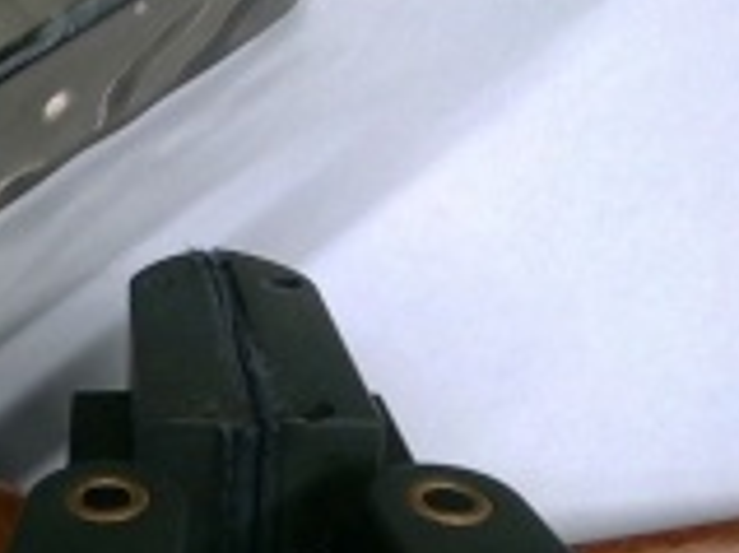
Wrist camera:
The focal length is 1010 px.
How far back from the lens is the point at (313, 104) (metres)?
0.148m.
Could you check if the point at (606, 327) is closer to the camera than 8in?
Yes.
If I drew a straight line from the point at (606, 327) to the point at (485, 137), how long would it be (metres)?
0.032m.
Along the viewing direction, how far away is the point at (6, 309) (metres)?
0.124m.
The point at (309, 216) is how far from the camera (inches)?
5.6in.
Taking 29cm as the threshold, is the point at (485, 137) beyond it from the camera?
No.
